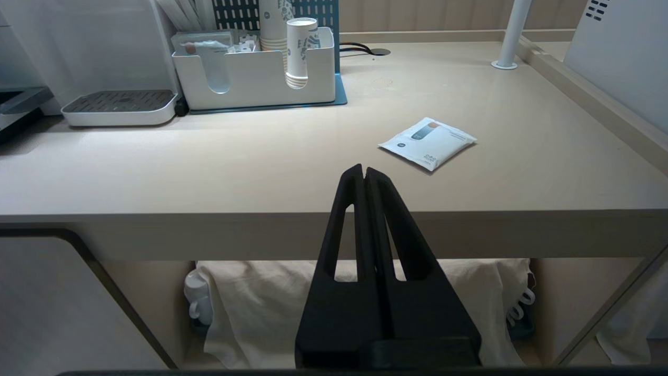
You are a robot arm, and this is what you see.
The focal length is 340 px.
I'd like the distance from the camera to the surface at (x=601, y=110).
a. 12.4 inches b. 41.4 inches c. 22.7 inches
c
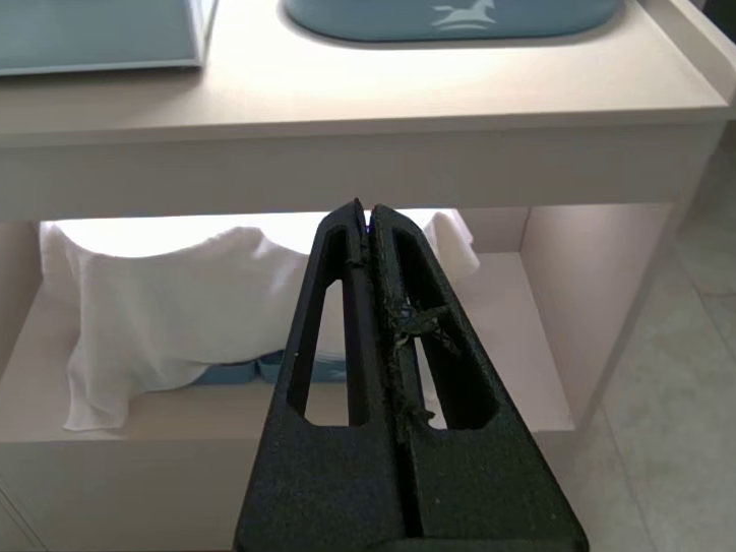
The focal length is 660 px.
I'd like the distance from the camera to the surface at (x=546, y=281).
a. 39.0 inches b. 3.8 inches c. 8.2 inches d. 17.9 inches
a
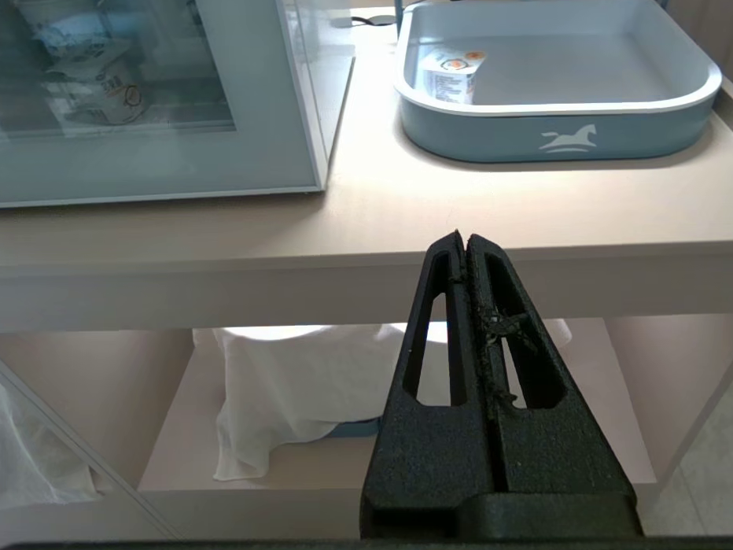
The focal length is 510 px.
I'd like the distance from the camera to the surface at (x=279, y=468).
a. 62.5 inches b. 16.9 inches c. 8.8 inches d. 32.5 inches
d
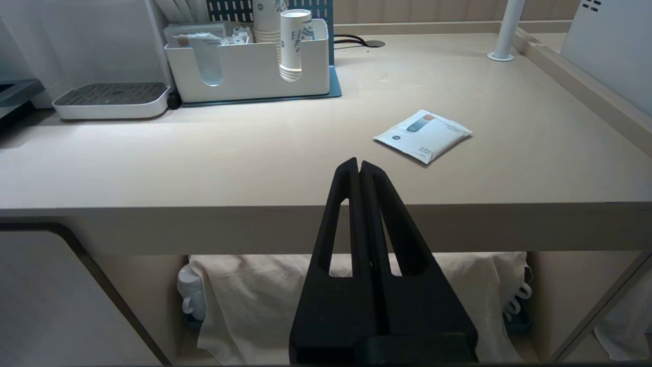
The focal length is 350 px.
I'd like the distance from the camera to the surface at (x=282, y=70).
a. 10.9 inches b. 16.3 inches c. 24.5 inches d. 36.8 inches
c
